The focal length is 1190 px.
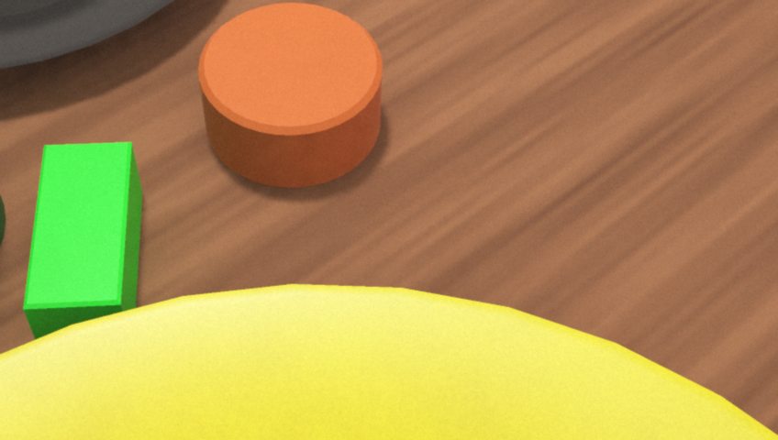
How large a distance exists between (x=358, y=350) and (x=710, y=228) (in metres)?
0.100

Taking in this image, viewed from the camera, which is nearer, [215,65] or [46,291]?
[46,291]

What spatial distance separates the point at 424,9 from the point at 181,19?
6.7cm

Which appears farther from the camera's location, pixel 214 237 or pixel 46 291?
pixel 214 237

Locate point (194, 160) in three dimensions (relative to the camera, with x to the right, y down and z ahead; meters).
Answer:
(-0.049, -0.015, 0.296)

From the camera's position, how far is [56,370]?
0.763 ft

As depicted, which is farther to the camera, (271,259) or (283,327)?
(271,259)

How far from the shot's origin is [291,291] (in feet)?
0.798

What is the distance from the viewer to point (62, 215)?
259 millimetres

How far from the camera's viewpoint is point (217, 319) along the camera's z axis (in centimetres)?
24.0

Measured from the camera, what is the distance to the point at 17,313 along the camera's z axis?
0.877 ft

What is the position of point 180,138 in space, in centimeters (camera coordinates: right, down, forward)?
(-5.3, -2.1, 30.0)

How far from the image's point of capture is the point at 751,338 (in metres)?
0.270

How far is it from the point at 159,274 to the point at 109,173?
26 mm

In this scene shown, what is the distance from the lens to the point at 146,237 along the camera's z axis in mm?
281

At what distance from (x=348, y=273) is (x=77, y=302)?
0.208ft

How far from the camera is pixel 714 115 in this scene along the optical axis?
0.311 metres
